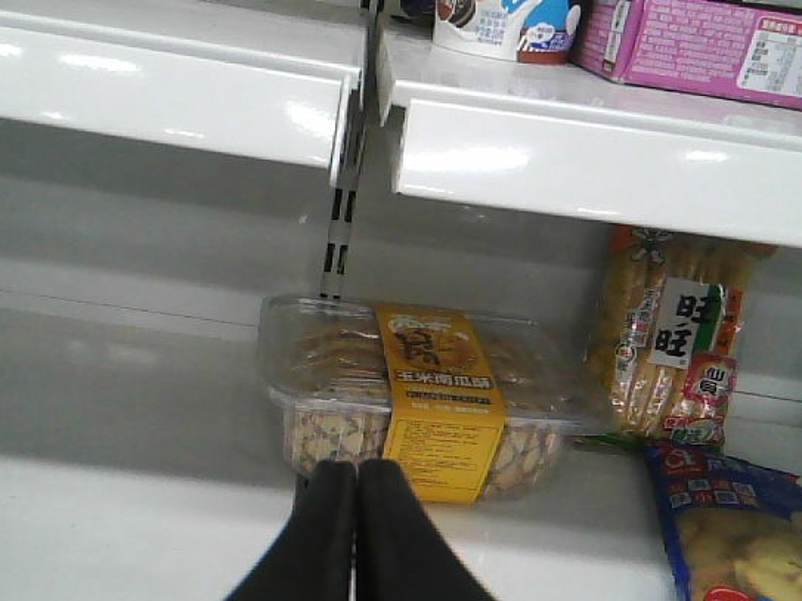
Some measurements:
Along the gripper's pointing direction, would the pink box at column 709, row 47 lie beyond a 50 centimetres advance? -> no
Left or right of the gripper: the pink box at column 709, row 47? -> right
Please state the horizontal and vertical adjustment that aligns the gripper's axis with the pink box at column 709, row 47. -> 14.4 centimetres to the right and 7.1 centimetres up
